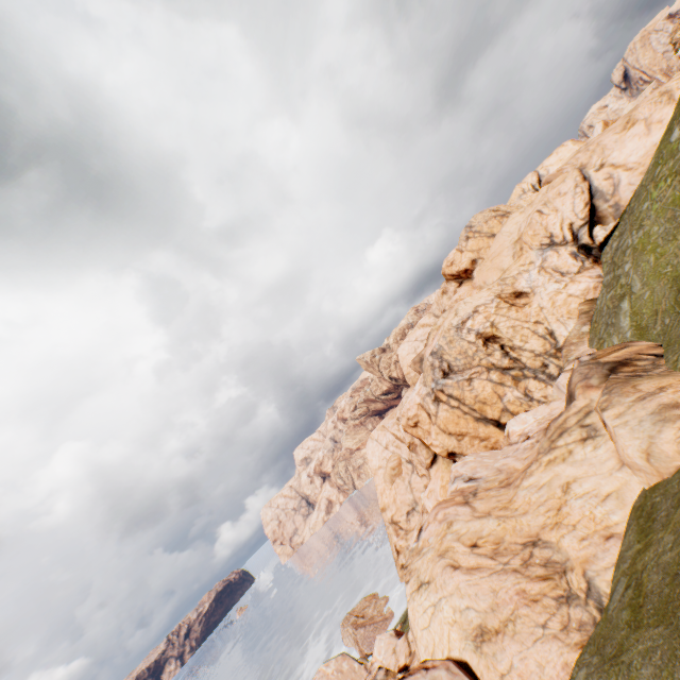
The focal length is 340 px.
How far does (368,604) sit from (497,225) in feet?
218

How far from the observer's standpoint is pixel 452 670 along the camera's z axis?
12.7 meters

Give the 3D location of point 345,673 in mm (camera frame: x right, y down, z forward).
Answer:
(569, 32452, 33125)

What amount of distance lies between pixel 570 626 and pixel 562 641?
1.85 ft

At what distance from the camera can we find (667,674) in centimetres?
761

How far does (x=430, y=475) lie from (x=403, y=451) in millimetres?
15843

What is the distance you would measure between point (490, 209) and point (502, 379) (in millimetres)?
38209

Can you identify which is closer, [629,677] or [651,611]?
[629,677]

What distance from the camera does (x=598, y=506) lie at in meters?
14.7

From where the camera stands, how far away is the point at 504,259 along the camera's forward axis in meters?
45.0

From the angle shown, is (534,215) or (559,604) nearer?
(559,604)

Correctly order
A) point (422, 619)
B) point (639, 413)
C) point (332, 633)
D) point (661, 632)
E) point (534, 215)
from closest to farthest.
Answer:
1. point (661, 632)
2. point (639, 413)
3. point (422, 619)
4. point (534, 215)
5. point (332, 633)

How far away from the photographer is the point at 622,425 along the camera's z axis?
1465 centimetres

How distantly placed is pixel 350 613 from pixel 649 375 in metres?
61.2

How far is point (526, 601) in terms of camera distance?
44.0 feet

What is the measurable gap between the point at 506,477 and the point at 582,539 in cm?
766

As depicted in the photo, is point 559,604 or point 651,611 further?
point 559,604

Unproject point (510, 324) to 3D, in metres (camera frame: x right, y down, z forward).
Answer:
(18.53, -1.67, 36.94)

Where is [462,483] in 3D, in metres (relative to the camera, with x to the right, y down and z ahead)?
(8.59, 10.08, 23.80)

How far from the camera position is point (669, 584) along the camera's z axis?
30.1 ft

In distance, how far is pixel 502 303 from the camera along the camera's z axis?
37906 millimetres

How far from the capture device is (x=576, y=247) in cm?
3584

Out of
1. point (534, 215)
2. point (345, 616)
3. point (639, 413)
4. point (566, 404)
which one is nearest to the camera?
point (639, 413)
